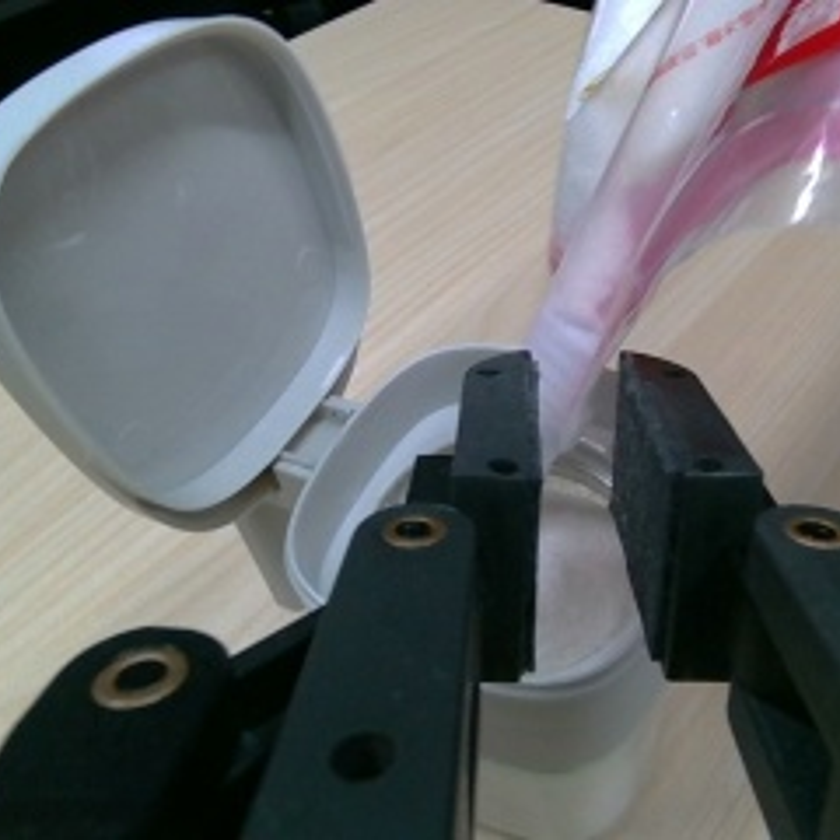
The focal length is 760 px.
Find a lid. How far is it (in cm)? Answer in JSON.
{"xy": [159, 264], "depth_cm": 12.7}
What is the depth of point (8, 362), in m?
0.102
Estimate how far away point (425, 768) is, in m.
0.049
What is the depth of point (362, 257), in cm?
16.7
